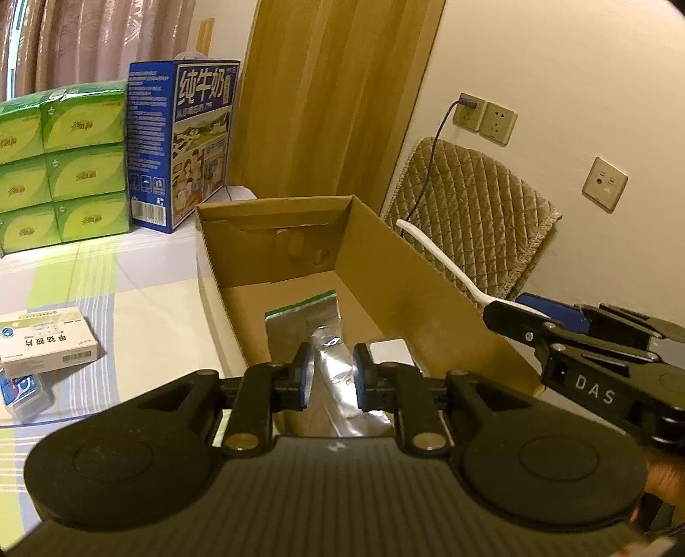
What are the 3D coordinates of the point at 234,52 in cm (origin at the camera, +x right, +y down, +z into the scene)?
(-21.9, -47.5, 52.8)

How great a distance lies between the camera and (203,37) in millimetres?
619

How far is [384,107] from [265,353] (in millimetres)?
694

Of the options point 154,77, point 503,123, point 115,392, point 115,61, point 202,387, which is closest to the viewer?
point 202,387

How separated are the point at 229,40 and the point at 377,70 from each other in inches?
14.25

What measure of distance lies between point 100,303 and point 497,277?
72.6 cm

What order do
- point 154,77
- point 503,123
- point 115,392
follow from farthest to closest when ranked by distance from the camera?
point 503,123 → point 154,77 → point 115,392

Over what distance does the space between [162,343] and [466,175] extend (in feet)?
2.261

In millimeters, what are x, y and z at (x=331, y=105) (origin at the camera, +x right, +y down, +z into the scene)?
(-17, -399, 667)

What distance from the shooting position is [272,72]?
0.540 metres

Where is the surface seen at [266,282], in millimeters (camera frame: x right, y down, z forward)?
(-102, 6, 442)

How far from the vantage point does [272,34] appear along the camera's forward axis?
0.481 metres

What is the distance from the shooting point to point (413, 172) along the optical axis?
0.783m

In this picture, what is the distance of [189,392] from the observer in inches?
3.04

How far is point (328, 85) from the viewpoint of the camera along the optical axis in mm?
627

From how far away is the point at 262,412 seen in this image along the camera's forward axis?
0.072 m

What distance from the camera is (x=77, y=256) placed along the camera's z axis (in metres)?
0.378

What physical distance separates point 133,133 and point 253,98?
0.889ft

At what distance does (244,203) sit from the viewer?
0.343m

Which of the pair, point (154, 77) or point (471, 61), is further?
point (471, 61)

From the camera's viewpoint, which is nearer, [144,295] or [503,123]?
[144,295]

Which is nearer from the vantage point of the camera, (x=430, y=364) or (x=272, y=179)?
(x=430, y=364)

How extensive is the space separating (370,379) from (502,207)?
2.126ft
